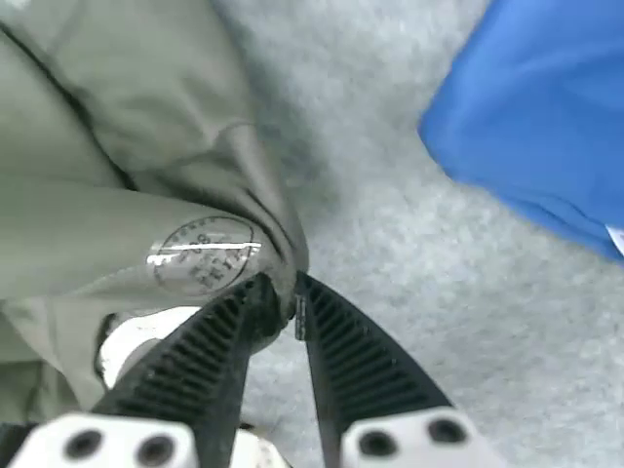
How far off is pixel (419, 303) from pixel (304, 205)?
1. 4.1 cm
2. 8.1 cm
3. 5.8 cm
2.
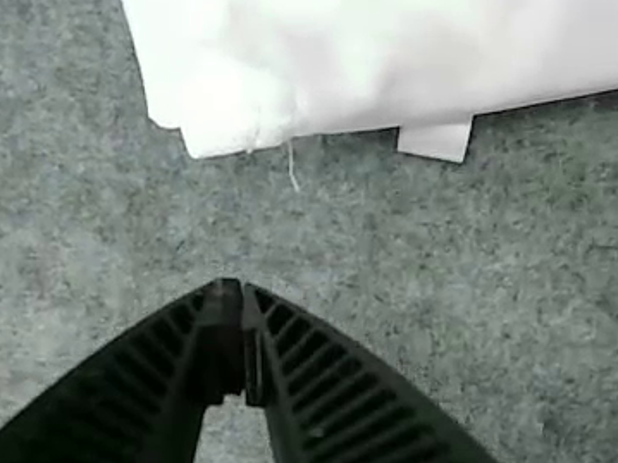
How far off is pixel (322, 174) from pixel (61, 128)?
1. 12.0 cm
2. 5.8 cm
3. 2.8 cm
2.
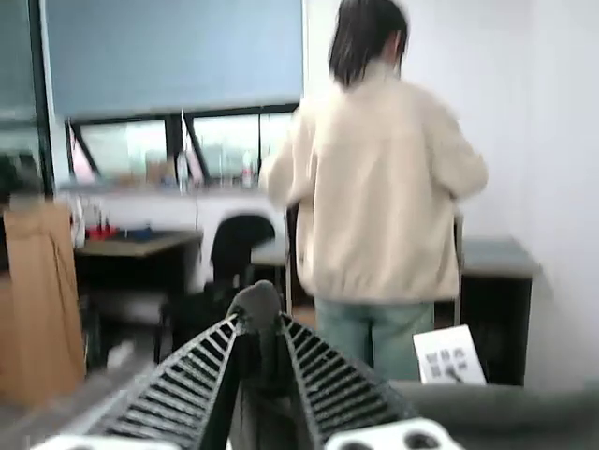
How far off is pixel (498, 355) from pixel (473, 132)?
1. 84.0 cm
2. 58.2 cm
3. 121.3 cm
1.
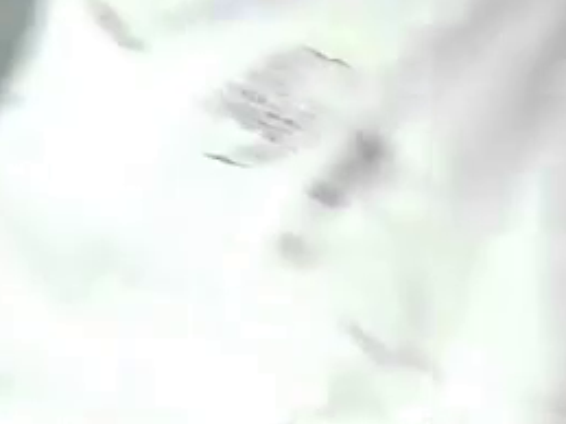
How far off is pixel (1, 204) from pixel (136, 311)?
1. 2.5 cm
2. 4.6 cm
2.
